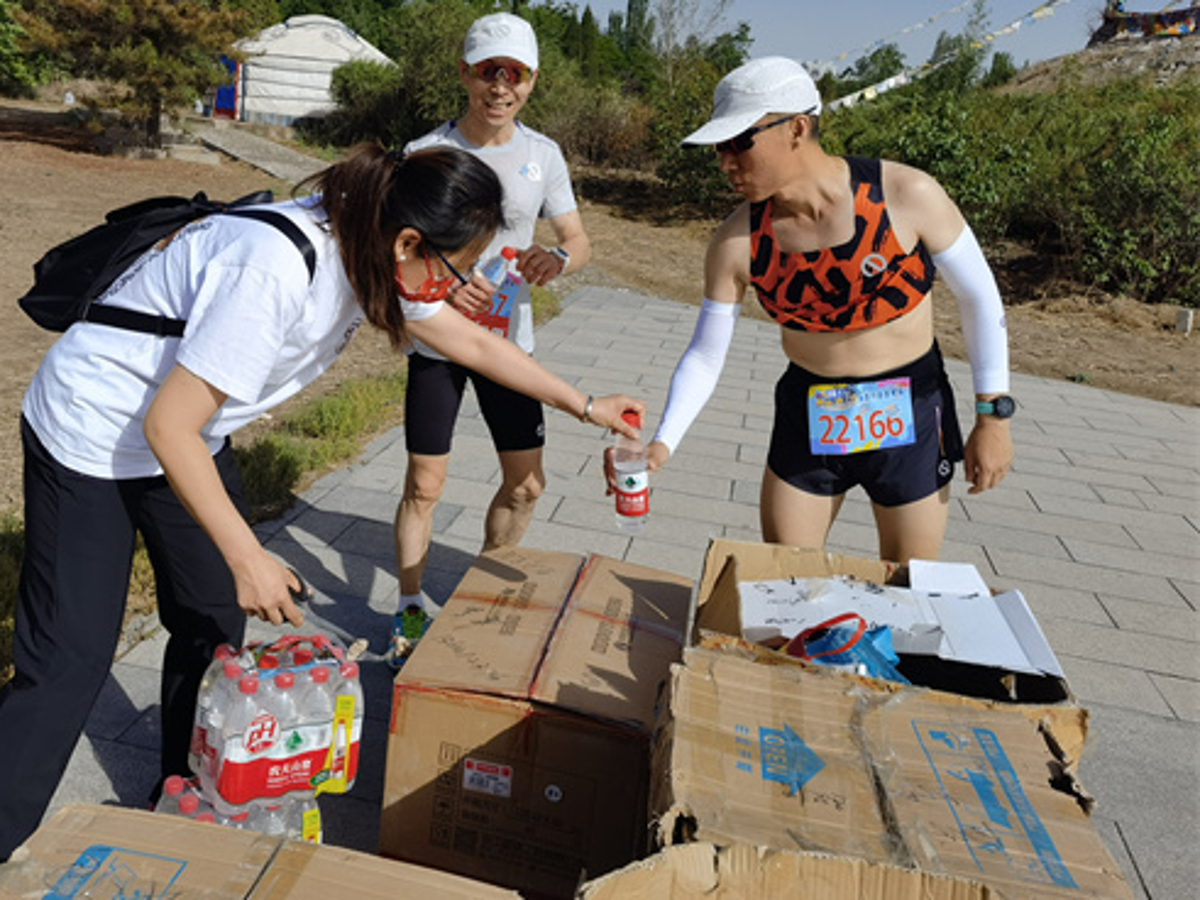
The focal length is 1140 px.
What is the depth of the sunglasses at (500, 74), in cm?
270.0
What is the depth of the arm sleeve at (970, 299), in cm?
199.5
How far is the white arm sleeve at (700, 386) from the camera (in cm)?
197.0
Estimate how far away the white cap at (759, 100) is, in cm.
196.0
